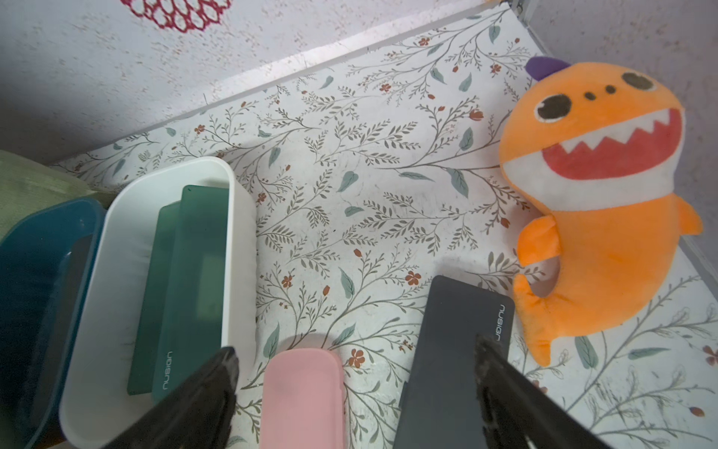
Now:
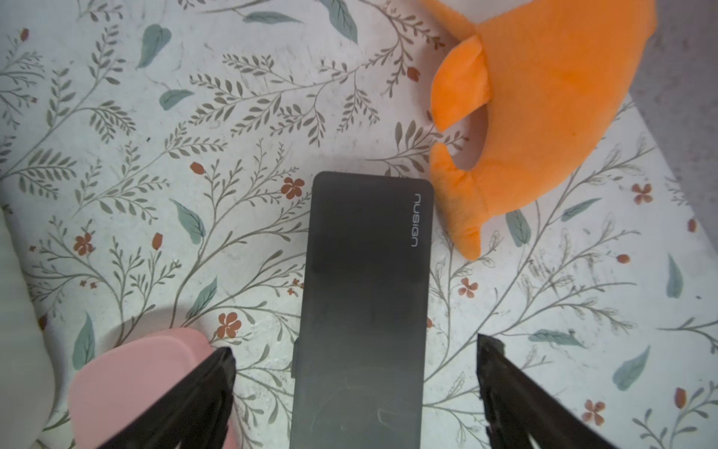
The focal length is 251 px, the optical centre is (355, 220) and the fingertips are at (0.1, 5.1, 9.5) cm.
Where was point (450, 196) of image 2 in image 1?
[527, 313]
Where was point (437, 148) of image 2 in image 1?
[519, 277]
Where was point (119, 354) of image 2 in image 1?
[294, 355]
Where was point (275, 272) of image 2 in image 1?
[392, 331]
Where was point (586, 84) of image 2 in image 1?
[628, 265]
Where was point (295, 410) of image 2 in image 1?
[396, 441]
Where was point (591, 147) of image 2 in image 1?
[640, 305]
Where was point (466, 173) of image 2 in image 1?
[540, 299]
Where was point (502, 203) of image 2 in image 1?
[567, 328]
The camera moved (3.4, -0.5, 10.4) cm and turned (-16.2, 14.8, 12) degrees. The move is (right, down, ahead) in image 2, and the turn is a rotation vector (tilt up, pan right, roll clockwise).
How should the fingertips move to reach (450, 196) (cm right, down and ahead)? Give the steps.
Match in image 1: (527, 313)
Lens distortion: small, but non-square pixels can throw off triangulation
Depth by eye ≈ 14.3 cm
Right of the camera ≈ 5.4 cm
Down from the camera ≈ -1.2 cm
Offset = (right, down, depth) - fingertips = (5.4, -1.2, 14.3) - (0.1, 5.1, 9.5) = (5.3, -6.3, 4.8) cm
If I closed now, would that point be between the fingertips? no
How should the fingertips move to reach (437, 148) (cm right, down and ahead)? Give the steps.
Match in image 1: (519, 277)
Lens distortion: small, but non-square pixels can throw off triangulation
Depth by eye ≈ 14.5 cm
Right of the camera ≈ 4.7 cm
Down from the camera ≈ -3.9 cm
Offset = (right, down, depth) - fingertips = (4.7, -3.9, 14.5) - (0.1, 5.1, 9.5) = (4.6, -9.0, 5.0) cm
If I closed now, would that point be between the fingertips? no
